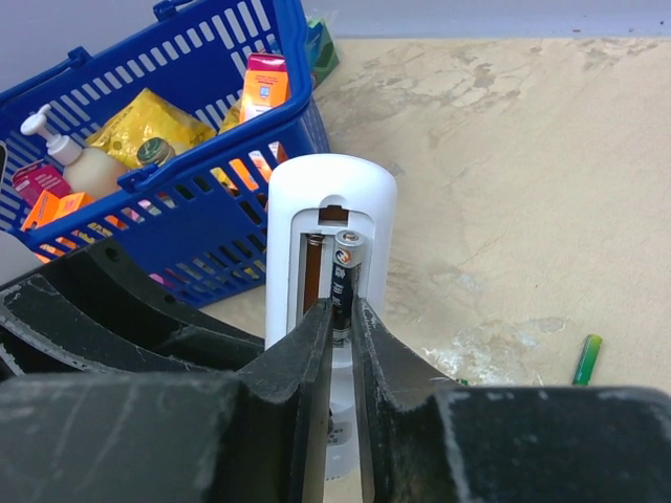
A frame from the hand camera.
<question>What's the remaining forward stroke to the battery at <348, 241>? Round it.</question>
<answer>approximately 1 cm</answer>
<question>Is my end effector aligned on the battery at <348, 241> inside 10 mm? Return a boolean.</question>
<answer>false</answer>
